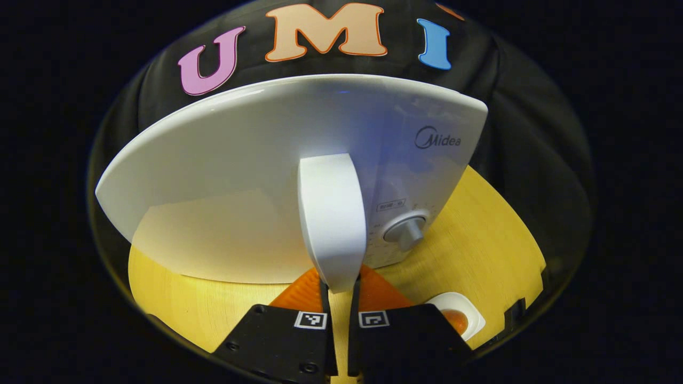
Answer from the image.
Q1. i need the depth for the spot at (394, 72)
(in centimetres) No need to be exact.
A1. 35

Q2. i need the depth for the spot at (245, 231)
(in centimetres) No need to be exact.
A2. 10

Q3. i need the depth for the spot at (444, 246)
(in centimetres) No need to be exact.
A3. 23

Q4. i need the depth for the spot at (458, 92)
(in centimetres) No need to be exact.
A4. 36

Q5. i need the depth for the spot at (380, 153)
(in centimetres) No need to be exact.
A5. 7

Q6. i need the depth for the spot at (316, 200)
(in centimetres) No need to be exact.
A6. 6

